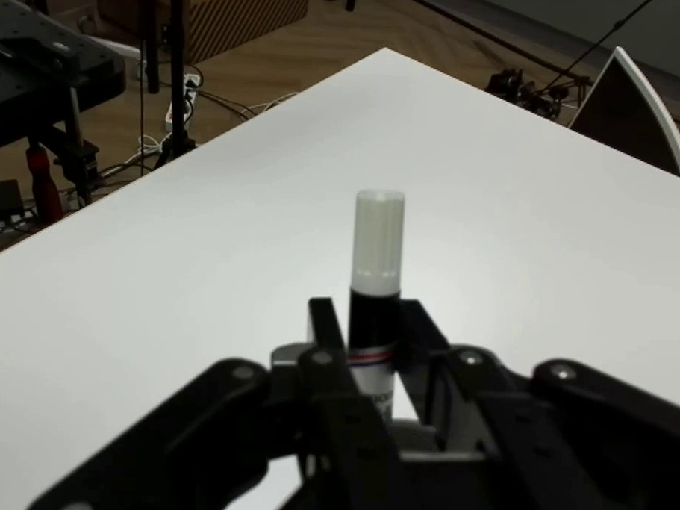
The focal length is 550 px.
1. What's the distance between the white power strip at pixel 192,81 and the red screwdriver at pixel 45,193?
roughly 150.3 centimeters
